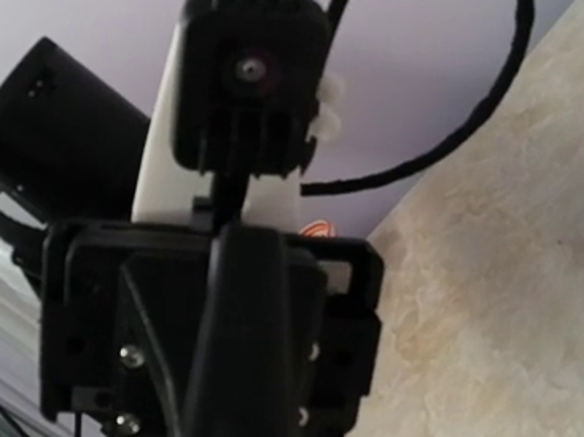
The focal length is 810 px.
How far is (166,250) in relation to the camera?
0.211m

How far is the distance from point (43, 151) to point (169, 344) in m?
0.121

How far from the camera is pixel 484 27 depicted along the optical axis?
2.430 ft

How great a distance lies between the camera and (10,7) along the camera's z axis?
706 mm

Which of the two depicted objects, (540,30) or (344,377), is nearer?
(344,377)

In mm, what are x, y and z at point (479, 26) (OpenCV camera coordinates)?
(176, -179, 740)

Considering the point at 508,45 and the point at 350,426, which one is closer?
the point at 350,426

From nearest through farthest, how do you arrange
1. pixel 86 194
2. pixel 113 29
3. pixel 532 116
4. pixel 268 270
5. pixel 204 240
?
1. pixel 268 270
2. pixel 204 240
3. pixel 86 194
4. pixel 532 116
5. pixel 113 29

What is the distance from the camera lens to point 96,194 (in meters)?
0.286

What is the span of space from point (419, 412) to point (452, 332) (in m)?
0.060

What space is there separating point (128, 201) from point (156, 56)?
470mm

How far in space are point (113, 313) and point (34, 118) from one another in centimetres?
9.4

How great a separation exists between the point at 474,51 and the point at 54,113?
547 millimetres

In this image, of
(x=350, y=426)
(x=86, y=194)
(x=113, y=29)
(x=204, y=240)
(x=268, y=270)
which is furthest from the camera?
(x=113, y=29)

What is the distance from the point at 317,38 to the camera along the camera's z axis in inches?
7.58

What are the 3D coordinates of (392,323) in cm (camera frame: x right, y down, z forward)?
(7.5, 7.9, 60.7)

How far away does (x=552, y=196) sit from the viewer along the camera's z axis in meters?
0.526

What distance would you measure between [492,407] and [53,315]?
0.292 m

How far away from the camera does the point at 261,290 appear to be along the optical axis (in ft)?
0.390

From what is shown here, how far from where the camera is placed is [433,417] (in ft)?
1.577

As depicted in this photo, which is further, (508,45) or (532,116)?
(508,45)

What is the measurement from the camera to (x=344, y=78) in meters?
0.749

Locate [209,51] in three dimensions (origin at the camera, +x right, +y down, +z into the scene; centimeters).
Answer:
(-2.0, -4.0, 19.1)
